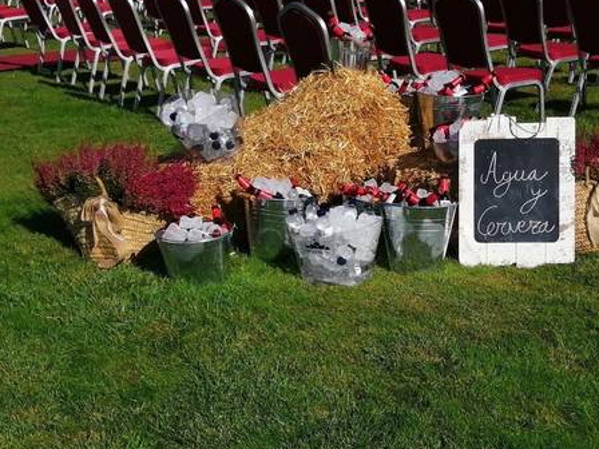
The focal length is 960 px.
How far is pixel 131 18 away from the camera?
701 centimetres

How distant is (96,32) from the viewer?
7.88m

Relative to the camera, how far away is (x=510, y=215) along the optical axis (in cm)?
396

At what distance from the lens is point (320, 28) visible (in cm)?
527

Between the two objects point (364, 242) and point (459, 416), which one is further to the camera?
point (364, 242)

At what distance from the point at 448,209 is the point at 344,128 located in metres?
0.64

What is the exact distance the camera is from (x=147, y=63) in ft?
24.9

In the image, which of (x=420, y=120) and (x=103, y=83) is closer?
(x=420, y=120)

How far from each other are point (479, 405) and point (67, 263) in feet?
6.79

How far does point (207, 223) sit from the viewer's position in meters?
4.03

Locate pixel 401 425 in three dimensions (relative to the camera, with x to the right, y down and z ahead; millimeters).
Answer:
(293, 574, 2750)

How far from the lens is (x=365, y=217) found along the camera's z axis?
3866 millimetres

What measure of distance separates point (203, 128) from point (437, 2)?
8.51 feet

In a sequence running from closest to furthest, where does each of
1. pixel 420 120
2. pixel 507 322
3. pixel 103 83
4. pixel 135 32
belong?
pixel 507 322 → pixel 420 120 → pixel 135 32 → pixel 103 83

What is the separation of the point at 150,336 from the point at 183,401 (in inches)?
21.3

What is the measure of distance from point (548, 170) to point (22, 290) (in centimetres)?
219

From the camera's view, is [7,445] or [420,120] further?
[420,120]

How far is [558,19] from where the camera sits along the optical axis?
8.11 meters

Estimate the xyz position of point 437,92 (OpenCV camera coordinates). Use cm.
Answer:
(65, -62, 448)

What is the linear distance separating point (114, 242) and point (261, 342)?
1009mm

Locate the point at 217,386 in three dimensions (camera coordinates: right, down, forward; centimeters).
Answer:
(-25, 50, 303)

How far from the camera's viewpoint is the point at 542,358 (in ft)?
10.3

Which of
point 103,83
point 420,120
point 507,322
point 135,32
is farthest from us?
point 103,83
